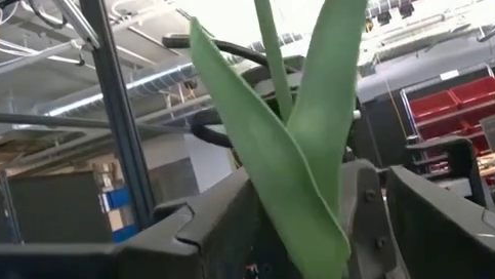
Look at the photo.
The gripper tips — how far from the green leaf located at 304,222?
approx. 3.0 centimetres

